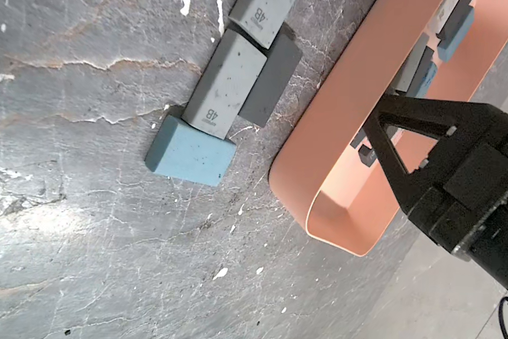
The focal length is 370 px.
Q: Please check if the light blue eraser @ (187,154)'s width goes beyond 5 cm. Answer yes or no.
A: No.
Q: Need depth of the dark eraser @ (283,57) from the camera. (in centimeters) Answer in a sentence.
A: Seen from the camera, the dark eraser @ (283,57) lies at a depth of 19 cm.
